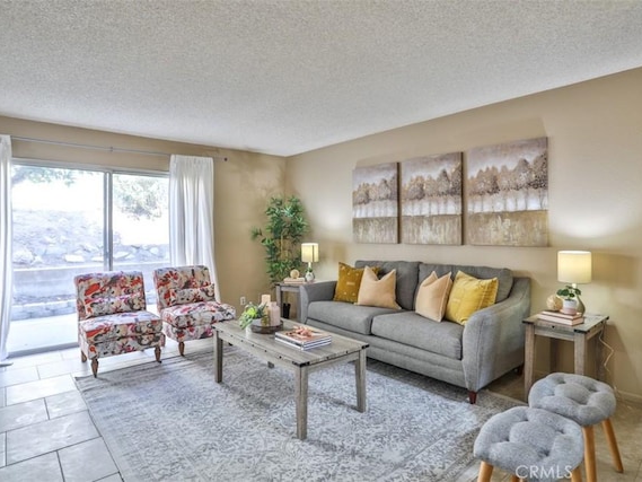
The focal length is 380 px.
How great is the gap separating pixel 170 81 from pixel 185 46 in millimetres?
649

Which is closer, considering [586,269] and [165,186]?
[586,269]

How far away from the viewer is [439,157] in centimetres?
401

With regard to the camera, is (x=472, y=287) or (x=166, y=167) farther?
(x=166, y=167)

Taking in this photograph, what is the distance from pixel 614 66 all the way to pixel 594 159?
67cm

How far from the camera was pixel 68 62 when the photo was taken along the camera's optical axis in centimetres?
268

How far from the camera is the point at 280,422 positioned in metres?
2.54

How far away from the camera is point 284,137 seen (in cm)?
479

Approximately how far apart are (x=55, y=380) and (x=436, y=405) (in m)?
3.19

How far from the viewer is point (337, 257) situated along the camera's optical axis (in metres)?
5.30

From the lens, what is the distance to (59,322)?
14.1 ft

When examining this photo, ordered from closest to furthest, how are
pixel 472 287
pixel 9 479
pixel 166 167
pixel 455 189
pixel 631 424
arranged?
pixel 9 479 → pixel 631 424 → pixel 472 287 → pixel 455 189 → pixel 166 167

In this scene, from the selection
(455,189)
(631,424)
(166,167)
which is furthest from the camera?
(166,167)

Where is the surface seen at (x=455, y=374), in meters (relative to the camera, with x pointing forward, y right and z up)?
(2.87, 1.01, -1.00)

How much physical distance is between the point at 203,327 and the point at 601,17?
3948 millimetres

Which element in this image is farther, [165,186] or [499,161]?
[165,186]

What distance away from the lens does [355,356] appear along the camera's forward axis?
268 cm

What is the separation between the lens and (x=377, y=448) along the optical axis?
7.31 feet

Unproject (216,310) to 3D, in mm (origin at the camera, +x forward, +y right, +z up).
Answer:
(4065, -1117, -744)

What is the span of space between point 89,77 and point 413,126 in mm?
3127

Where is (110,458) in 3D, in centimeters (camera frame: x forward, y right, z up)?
(216, -119, -123)

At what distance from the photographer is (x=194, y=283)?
448cm

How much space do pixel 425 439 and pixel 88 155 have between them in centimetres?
447
